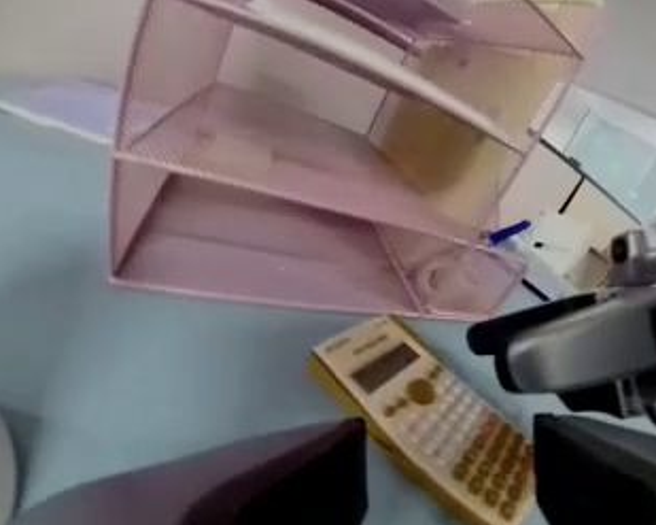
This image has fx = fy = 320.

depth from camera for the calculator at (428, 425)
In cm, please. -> about 15.6 centimeters
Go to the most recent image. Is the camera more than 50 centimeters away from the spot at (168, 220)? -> nope
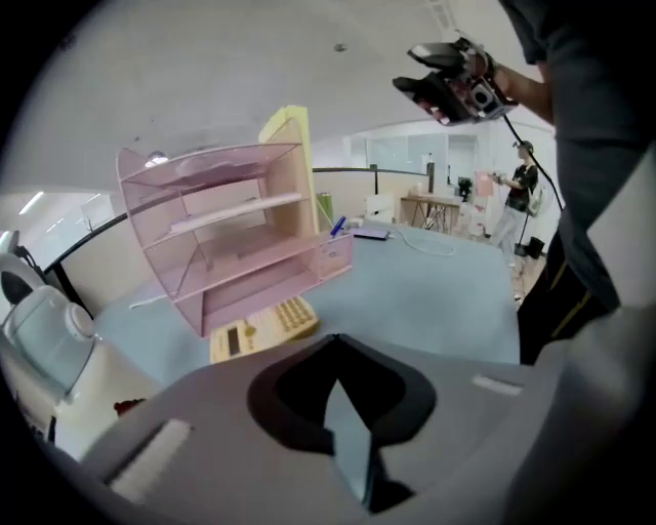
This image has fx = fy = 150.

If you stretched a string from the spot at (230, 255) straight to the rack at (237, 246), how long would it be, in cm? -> about 5.4 centimeters
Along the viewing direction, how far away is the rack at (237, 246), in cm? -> about 32.1 centimeters
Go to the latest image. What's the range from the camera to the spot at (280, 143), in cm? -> about 16.5 centimeters
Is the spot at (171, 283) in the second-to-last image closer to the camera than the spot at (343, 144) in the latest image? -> yep
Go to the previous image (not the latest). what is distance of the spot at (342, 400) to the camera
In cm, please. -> about 17.2 centimeters
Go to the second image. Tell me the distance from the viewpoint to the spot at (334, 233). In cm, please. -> about 33.2 centimeters
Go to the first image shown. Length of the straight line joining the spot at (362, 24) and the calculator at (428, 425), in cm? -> about 59.0 centimeters
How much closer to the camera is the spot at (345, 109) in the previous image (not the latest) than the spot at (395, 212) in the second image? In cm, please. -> 94.9 centimeters
